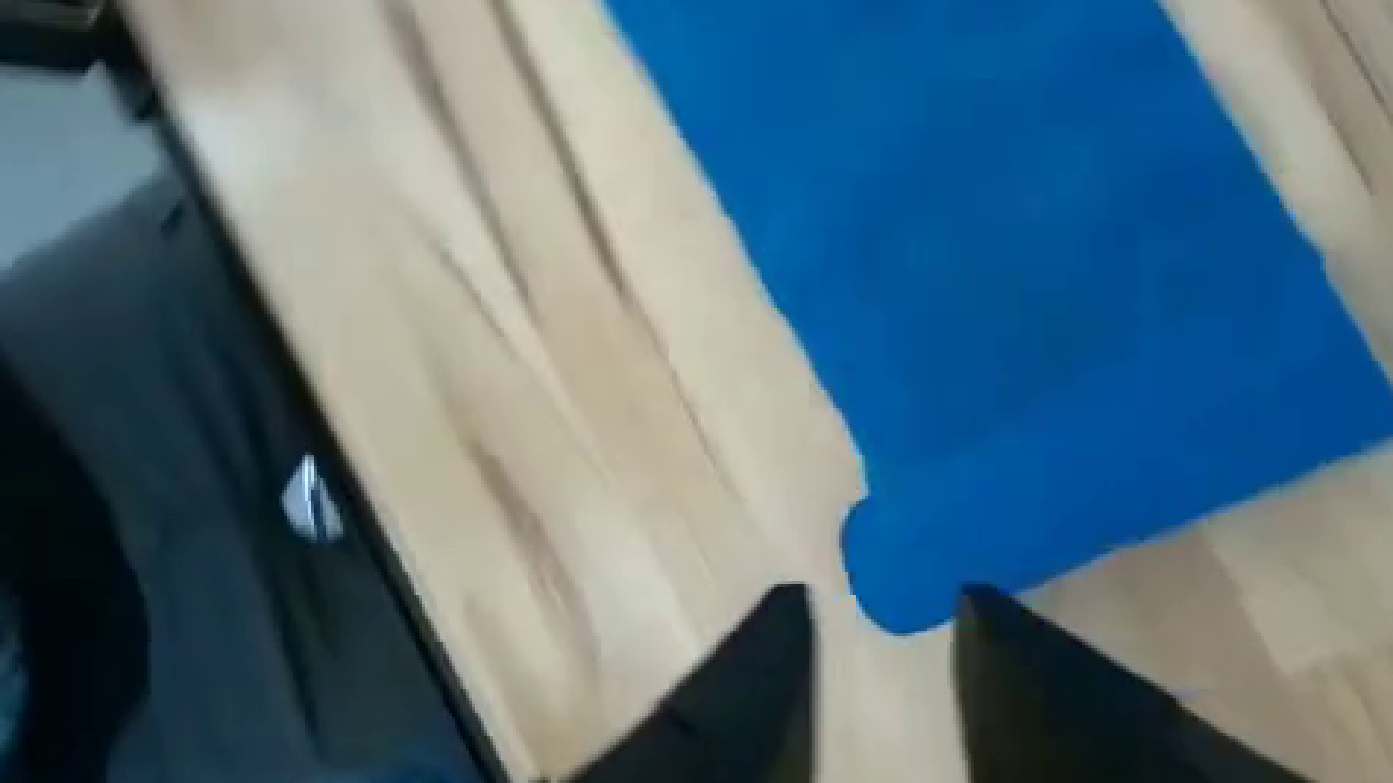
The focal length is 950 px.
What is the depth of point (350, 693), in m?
0.334
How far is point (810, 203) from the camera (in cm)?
21.1
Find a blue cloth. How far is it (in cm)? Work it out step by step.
Pixel: (1033, 256)
Edge pixels: (765, 283), (1211, 94)
Span in the image = sqrt((1211 - 765)**2 + (283 - 94)**2) = 484 px
Physical span ~ 9.9 cm
Distance = focal length * physical span / span in the image = 950 * 9.9 / 484 = 19.4 cm
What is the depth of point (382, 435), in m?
0.294
